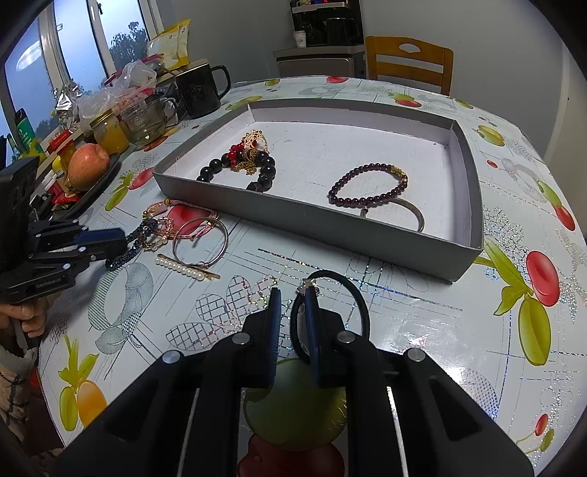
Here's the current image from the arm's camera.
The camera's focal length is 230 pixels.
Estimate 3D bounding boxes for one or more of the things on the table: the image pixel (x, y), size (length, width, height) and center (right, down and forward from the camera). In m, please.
- gray cardboard box lid: [448, 260], [0.287, 0.221, 0.034], [0.034, -0.093, 0.205] m

